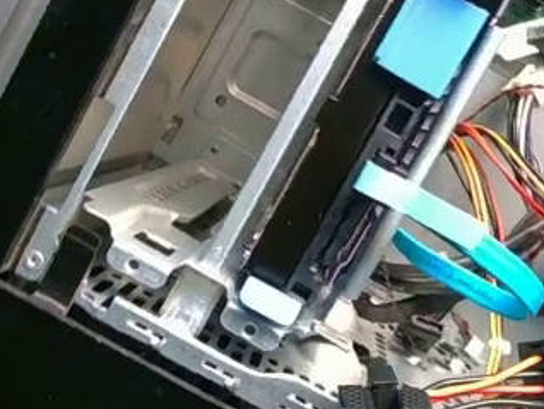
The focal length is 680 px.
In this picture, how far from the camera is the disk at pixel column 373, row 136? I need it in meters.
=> 0.184 m.
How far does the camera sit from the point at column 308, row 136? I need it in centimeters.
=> Estimated at 18.9 cm.
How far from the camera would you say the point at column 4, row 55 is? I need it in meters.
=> Maybe 0.357 m.
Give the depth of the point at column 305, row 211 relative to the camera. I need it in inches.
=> Its depth is about 7.4 in.
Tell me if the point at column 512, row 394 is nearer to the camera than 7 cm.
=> No
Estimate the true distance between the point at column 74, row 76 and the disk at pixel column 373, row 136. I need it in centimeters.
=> ~7.8 cm
